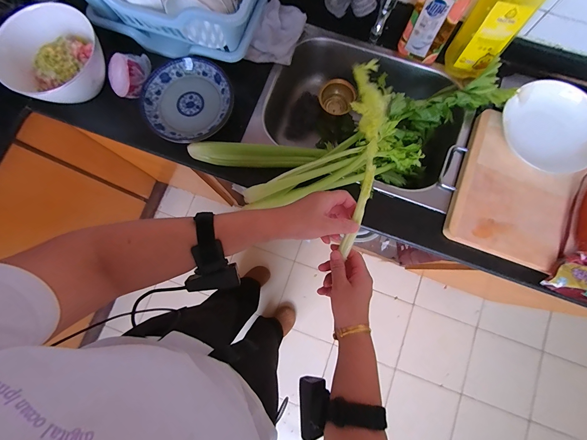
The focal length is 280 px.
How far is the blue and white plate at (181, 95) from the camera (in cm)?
61.5
